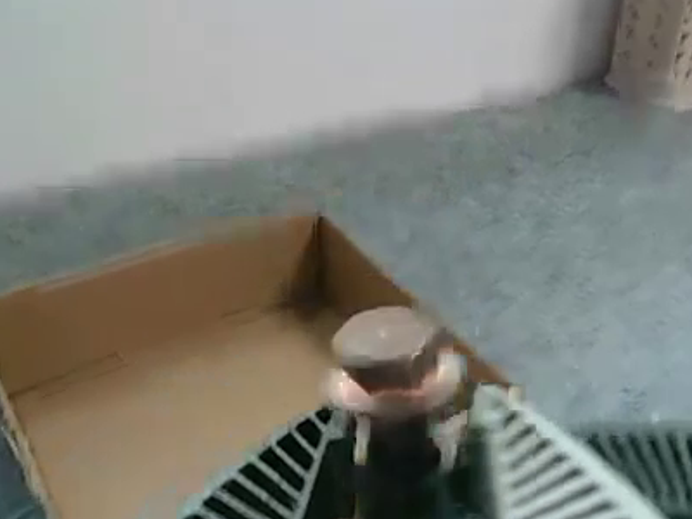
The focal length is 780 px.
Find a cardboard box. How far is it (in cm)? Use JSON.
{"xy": [142, 369], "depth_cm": 34.9}
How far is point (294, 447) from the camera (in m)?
0.120
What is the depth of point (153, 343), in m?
0.359
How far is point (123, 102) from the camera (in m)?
0.464
